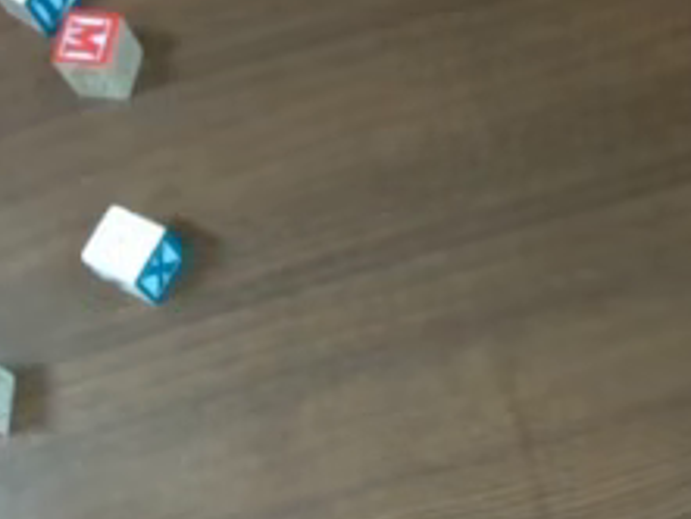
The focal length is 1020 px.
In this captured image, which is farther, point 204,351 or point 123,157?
point 123,157

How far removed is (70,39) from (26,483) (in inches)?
8.61

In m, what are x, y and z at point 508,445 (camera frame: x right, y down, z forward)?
(0.070, 0.080, 0.430)

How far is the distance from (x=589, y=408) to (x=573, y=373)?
1.7 cm

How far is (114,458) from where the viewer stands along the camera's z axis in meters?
0.461

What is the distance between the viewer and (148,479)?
45.4cm

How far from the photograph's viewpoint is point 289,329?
47.0 cm

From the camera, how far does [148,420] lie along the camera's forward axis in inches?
18.31

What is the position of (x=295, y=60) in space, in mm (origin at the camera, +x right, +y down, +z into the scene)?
(-25, -99, 527)

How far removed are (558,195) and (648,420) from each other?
0.113 metres

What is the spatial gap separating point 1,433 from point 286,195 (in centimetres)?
17.5

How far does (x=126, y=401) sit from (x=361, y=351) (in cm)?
11.2

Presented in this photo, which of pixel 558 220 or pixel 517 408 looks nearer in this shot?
pixel 517 408

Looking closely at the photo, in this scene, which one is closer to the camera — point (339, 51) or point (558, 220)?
point (558, 220)

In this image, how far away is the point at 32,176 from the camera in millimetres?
529

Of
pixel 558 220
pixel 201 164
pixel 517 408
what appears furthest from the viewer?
pixel 201 164

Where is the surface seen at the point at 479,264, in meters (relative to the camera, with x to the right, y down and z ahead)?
(0.062, 0.003, 0.466)

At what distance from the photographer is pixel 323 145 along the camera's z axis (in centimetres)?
50.4

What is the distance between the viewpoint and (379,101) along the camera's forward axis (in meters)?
0.508

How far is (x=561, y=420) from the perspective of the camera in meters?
0.430

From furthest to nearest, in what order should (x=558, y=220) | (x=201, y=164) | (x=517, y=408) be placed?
(x=201, y=164) > (x=558, y=220) > (x=517, y=408)

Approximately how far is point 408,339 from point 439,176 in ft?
0.269

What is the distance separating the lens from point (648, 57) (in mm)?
491
